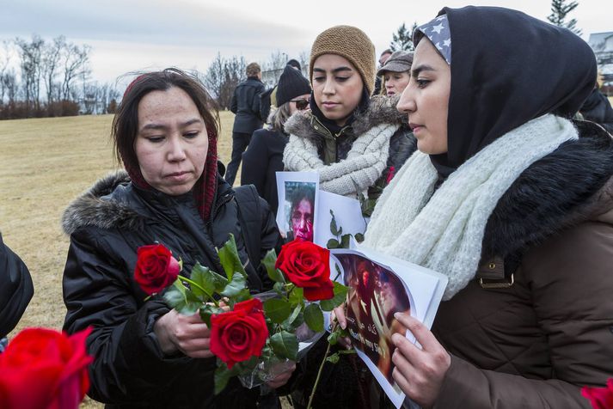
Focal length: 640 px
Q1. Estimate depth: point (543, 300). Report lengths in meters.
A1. About 1.084 m

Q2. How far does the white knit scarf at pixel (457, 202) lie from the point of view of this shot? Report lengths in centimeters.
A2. About 119.2 cm

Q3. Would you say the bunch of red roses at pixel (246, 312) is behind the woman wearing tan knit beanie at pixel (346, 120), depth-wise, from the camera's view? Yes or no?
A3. No

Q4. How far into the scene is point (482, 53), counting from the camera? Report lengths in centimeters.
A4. About 118.8 cm

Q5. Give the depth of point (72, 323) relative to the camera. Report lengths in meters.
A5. About 1.247 m

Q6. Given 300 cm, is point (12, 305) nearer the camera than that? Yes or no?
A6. Yes

